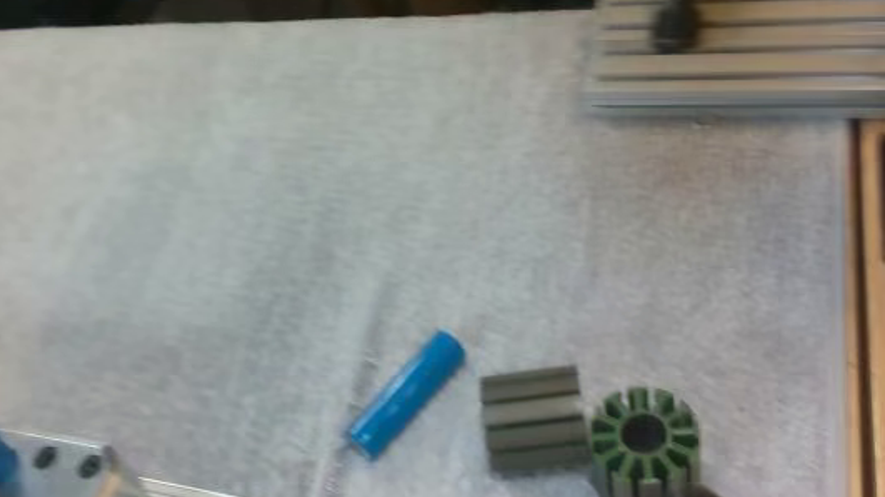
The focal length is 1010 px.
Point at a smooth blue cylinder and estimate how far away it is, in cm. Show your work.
Position in the image: (439, 359)
Edge pixels: (357, 449), (456, 338)
Size in the image = sqrt((456 - 357)**2 + (449 - 338)**2) = 149 px
Physical size ~ 6.7 cm
Depth = focal length * physical size / size in the image = 1010 * 6.7 / 149 = 45.4 cm
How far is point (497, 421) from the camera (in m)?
0.402
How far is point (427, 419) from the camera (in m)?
0.451
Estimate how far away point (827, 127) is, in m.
0.495
